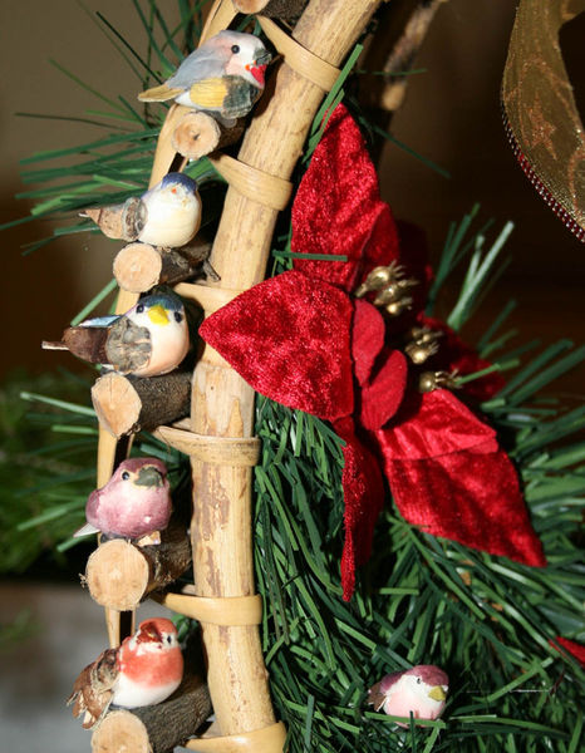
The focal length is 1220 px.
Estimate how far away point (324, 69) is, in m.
0.416
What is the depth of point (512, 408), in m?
0.567
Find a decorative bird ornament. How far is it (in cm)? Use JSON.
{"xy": [132, 338], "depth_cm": 41.8}
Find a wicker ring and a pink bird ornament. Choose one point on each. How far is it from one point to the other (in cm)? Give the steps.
Wicker ring: at (212, 447), depth ~ 43.2 cm
Pink bird ornament: at (131, 673), depth ~ 42.5 cm
Offset across the image ~ 8.3 cm
Depth offset = 43.2 - 42.5 = 0.7 cm
Distance = sqrt(offset across the image**2 + depth offset**2) = sqrt(8.3**2 + 0.7**2) = 8.3 cm
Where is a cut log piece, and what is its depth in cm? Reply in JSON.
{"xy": [136, 567], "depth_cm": 41.9}
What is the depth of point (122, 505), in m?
0.419
